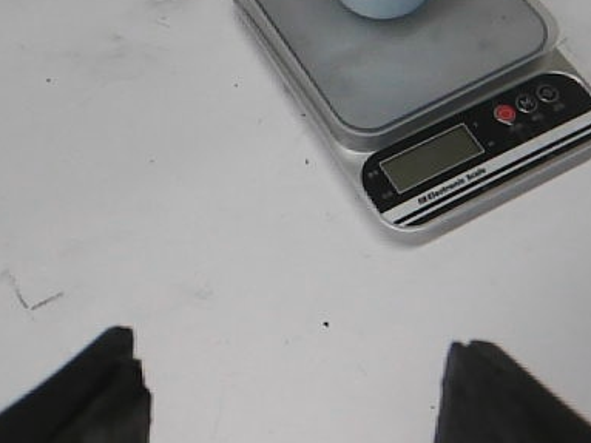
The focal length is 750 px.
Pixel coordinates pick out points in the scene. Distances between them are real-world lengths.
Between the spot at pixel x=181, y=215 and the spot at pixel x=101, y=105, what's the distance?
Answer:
About 8.9 centimetres
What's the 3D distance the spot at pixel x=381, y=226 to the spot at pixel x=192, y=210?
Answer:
About 10.4 centimetres
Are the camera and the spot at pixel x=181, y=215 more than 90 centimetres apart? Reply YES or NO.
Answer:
NO
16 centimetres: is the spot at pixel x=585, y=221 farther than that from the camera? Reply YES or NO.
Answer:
YES
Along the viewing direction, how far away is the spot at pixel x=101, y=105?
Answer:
About 44.5 centimetres
